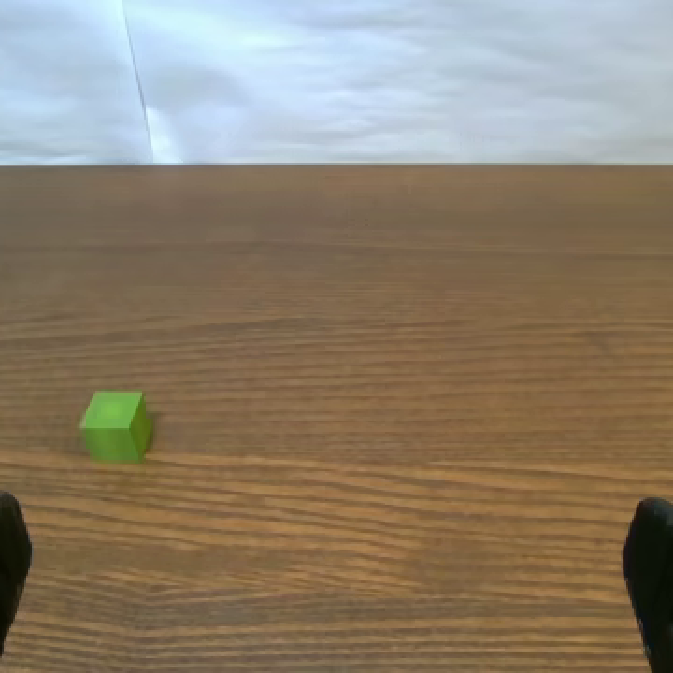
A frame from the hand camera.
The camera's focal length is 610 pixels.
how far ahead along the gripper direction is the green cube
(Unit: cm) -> 18.2 cm
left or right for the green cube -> Left
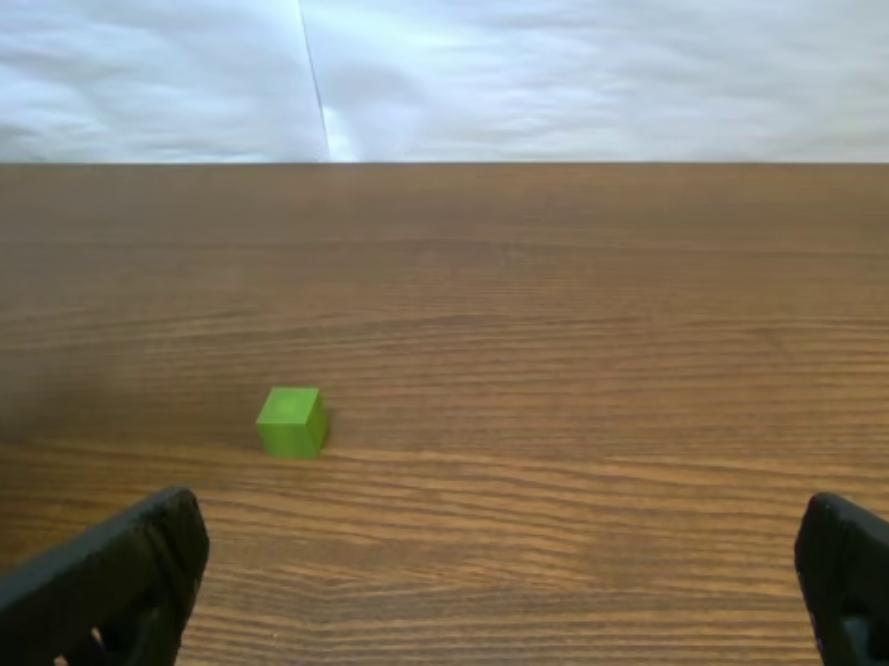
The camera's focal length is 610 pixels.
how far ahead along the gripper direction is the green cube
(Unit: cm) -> 18.1 cm
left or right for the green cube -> Left
